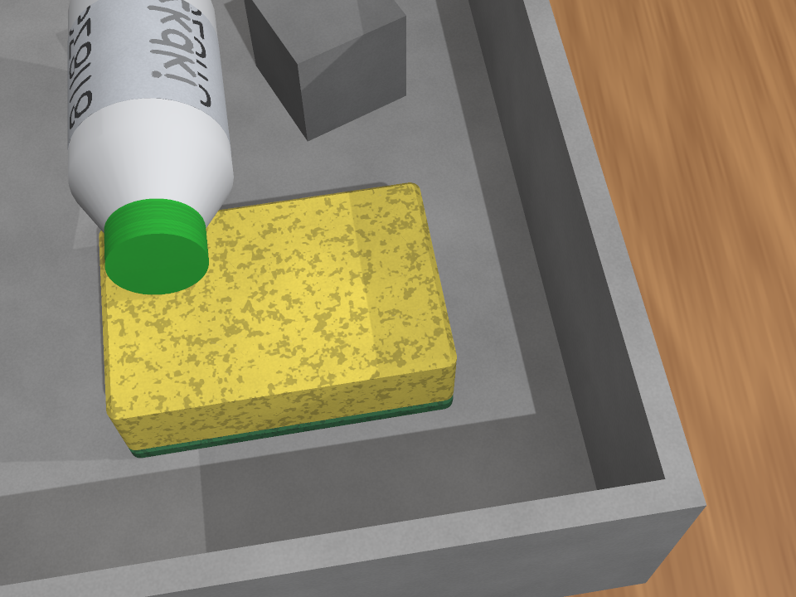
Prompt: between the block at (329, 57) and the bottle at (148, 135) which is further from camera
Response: The block.

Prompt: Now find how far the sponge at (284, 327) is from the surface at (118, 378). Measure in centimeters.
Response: About 5.1 cm.

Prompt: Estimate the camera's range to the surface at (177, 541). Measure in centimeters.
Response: About 32.7 cm.

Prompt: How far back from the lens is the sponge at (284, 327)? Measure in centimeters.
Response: About 32.4 cm.

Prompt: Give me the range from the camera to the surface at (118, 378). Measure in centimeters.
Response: About 31.6 cm.

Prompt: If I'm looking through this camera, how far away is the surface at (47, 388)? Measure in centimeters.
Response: About 35.3 cm.

